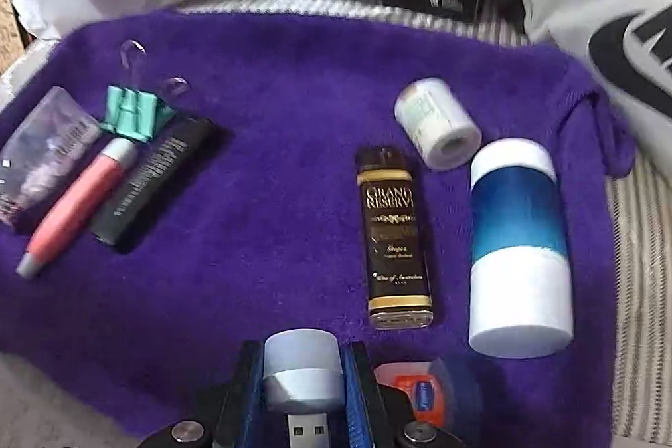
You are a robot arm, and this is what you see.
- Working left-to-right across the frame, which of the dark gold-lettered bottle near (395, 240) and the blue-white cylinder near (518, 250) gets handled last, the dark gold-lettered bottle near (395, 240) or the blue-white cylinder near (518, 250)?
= the blue-white cylinder
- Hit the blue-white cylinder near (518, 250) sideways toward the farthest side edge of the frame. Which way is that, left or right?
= left
